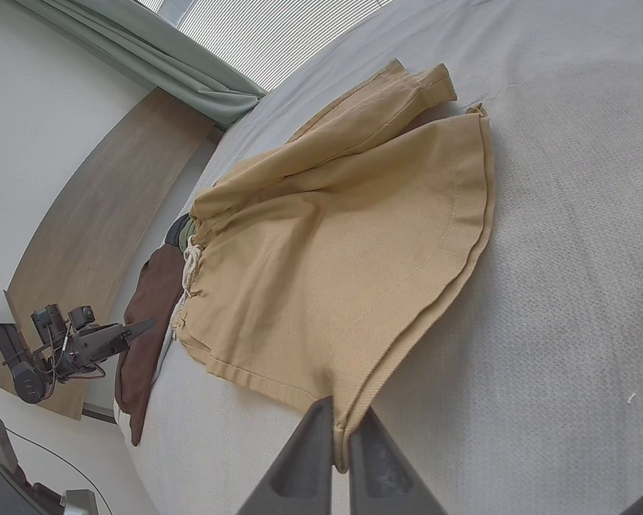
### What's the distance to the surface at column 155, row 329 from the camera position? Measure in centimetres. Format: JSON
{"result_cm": 41.1}

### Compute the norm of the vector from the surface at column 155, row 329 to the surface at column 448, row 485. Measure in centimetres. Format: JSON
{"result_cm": 50.1}

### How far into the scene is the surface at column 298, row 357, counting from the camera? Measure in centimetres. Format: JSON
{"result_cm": 15.1}

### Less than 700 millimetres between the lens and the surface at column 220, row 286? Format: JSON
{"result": true}

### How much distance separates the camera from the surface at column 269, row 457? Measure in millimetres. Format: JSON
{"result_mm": 145}

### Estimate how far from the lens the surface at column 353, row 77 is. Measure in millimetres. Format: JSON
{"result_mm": 379}

